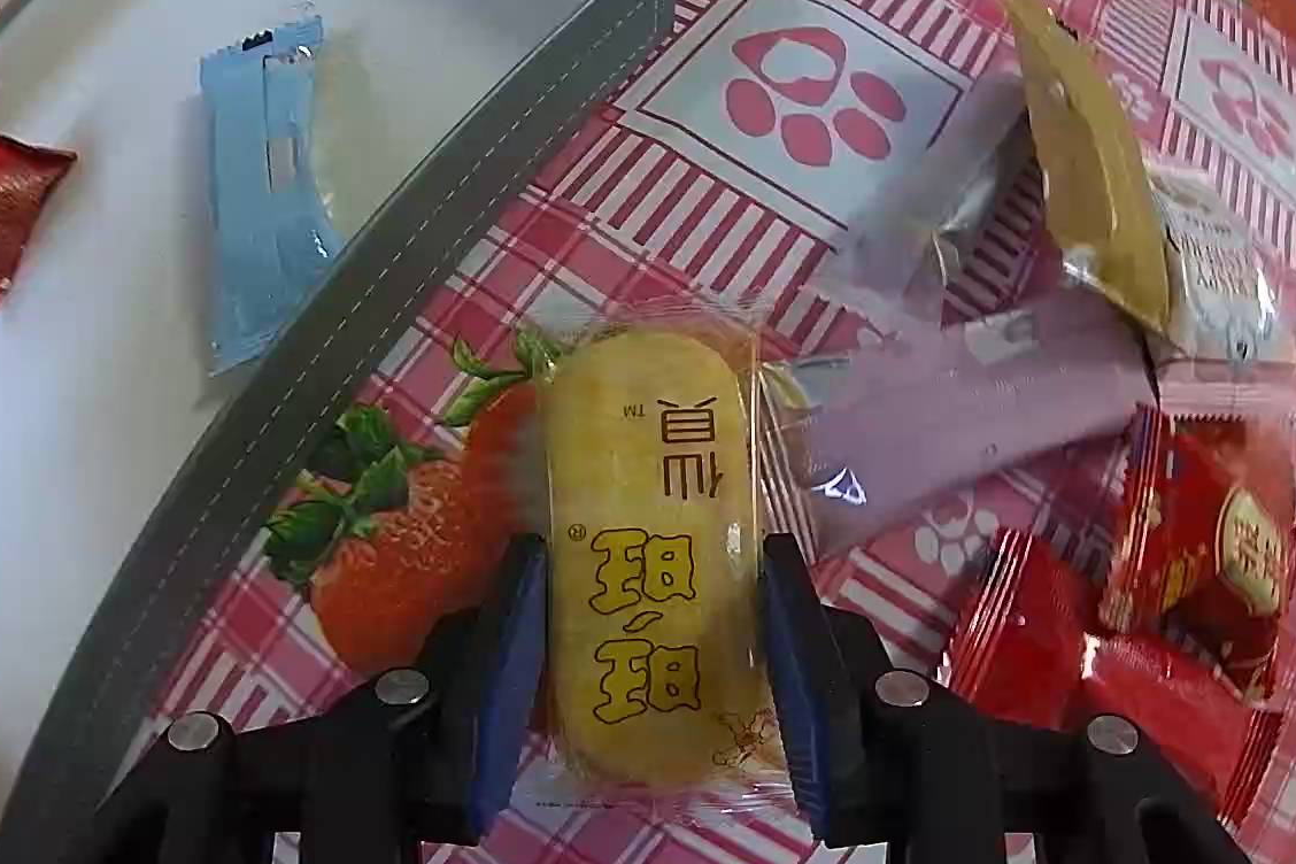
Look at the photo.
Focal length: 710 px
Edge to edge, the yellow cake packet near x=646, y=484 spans 3 centimeters.
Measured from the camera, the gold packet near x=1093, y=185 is 12 centimeters away.
